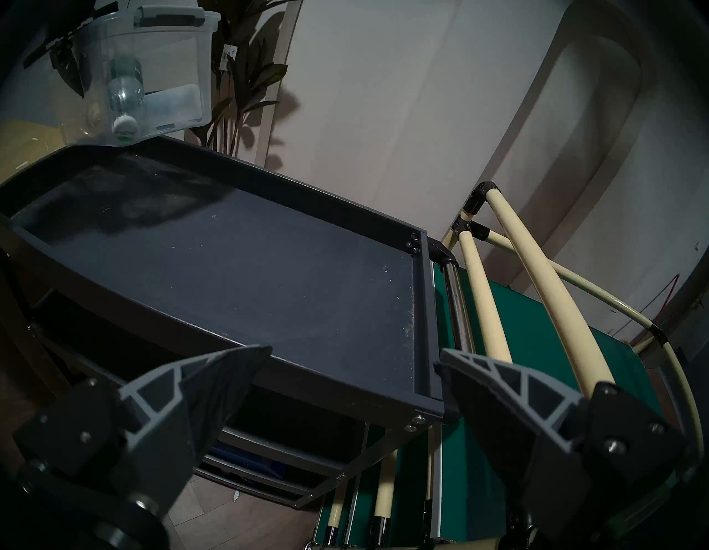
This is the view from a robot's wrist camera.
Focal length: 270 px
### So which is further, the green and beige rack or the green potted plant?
The green potted plant.

